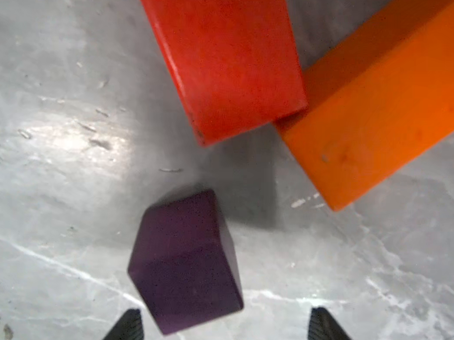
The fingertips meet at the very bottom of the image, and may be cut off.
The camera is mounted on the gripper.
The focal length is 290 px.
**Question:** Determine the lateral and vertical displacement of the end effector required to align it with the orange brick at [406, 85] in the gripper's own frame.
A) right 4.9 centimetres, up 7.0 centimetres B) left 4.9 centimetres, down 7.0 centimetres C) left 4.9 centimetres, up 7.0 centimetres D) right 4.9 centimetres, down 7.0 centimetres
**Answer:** A) right 4.9 centimetres, up 7.0 centimetres

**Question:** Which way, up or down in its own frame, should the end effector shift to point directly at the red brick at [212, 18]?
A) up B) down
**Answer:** A) up

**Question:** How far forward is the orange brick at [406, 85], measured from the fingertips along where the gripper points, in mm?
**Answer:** 14 millimetres

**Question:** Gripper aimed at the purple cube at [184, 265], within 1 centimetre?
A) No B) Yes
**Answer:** A) No

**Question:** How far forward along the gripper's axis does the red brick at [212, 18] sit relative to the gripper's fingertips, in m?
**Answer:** 0.007 metres

